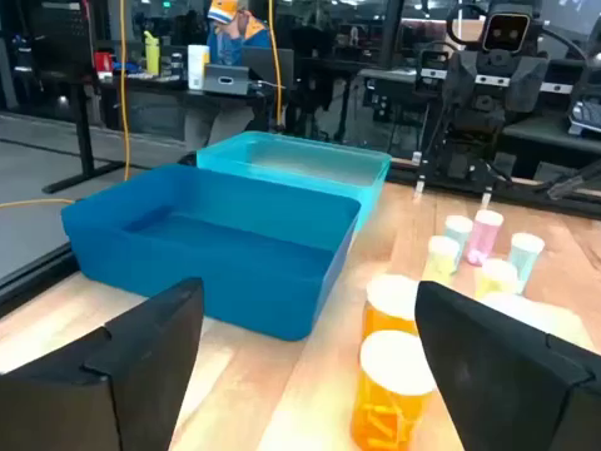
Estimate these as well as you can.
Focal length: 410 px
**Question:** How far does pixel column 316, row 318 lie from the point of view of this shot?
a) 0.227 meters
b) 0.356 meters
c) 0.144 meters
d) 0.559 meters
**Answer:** b

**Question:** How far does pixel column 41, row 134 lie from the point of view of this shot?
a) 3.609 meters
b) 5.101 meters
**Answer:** a

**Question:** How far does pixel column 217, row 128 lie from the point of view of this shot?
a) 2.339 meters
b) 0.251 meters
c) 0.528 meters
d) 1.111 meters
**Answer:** a

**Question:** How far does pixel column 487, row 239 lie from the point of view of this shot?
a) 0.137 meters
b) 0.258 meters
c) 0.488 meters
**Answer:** c

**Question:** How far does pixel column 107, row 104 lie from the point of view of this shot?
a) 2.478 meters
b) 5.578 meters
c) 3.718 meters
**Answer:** c

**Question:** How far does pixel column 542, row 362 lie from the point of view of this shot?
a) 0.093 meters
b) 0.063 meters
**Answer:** b

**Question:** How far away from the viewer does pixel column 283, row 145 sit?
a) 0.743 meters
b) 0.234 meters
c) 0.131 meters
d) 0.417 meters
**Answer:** a

